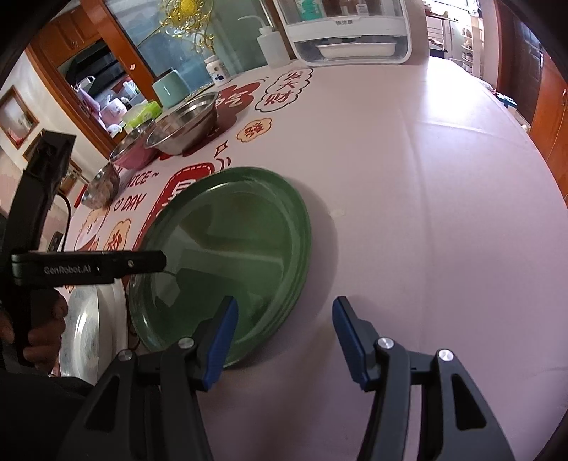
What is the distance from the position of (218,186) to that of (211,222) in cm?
3.9

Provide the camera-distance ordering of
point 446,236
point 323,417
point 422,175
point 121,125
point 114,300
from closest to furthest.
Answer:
point 323,417 → point 446,236 → point 422,175 → point 114,300 → point 121,125

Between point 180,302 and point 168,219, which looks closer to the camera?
point 180,302

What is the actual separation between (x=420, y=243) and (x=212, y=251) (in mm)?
158

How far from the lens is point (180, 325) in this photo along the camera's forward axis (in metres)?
0.146

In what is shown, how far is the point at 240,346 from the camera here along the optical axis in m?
0.116

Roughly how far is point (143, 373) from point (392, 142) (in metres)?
0.250

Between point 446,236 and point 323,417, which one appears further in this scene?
point 446,236

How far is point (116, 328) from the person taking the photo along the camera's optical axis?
0.151 metres

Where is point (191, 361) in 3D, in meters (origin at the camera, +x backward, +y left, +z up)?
(-0.069, 0.036, -0.045)

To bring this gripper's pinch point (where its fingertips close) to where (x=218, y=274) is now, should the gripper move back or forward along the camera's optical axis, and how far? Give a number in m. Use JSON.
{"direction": "forward", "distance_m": 0.030}

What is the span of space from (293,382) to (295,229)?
9.9 cm

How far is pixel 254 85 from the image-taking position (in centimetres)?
38.6

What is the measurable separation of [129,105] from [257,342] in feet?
6.520

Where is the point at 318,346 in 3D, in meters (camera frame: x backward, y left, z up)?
(-0.118, -0.020, -0.061)

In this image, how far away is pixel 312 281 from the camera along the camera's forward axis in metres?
0.140

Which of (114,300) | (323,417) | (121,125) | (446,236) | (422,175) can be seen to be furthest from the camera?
(121,125)

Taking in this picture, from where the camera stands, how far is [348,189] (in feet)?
0.545

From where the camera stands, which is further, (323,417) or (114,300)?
(114,300)

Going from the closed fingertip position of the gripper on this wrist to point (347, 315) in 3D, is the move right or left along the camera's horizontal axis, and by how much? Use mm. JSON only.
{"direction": "right", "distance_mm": 28}

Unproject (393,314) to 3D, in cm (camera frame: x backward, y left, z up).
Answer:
(-11.3, -6.5, -4.1)

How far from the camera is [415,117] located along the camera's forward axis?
188 millimetres

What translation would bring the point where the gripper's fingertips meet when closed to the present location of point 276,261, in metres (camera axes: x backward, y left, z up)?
(-0.019, 0.007, 0.025)

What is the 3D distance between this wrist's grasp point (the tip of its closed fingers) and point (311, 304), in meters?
0.016

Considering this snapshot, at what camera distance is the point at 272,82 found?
0.362 metres

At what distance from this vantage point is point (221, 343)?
8.5 centimetres

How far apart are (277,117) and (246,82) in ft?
0.923
